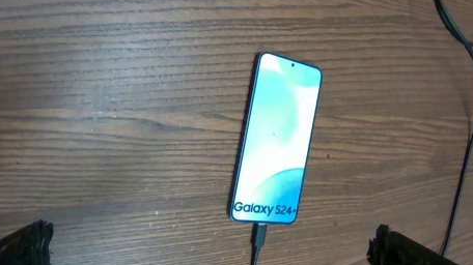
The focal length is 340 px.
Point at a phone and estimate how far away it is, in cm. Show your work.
Pixel: (270, 175)
Endpoints: (260, 222), (291, 59)
Size in pixels = √((291 − 260)² + (222 − 59)²) = 166 px
Real size ≈ 15.6 cm
Depth = focal length × real size / size in pixels = 340 × 15.6 / 166 = 32.0 cm
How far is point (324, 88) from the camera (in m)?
0.349
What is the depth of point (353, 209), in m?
0.379
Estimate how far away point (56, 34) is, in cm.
24.1
